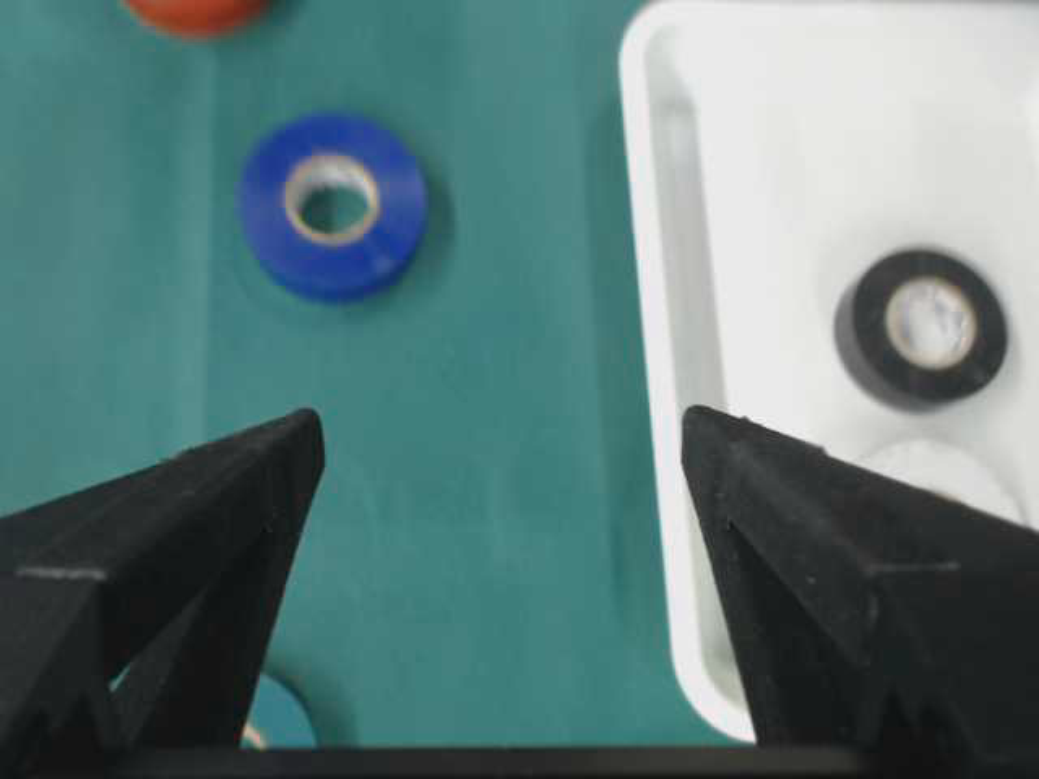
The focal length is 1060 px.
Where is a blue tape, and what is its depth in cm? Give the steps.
Pixel: (327, 266)
Edges: (241, 206), (426, 206)
Apparent size = 426 − 241 = 185 px
Real size ≈ 7.3 cm
Distance from the camera = focal length × real size ÷ apparent size = 1060 × 7.3 ÷ 185 = 41.8 cm
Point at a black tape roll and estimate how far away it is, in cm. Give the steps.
Pixel: (874, 352)
Edges: (864, 274), (979, 389)
Apparent size = √((979 − 864)² + (389 − 274)²) = 163 px
Real size ≈ 6.5 cm
Distance from the camera = focal length × real size ÷ apparent size = 1060 × 6.5 ÷ 163 = 42.3 cm
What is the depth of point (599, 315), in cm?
43.7
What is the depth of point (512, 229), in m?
0.44
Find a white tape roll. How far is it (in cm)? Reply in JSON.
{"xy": [935, 466], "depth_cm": 41.4}
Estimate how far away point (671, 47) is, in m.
0.43
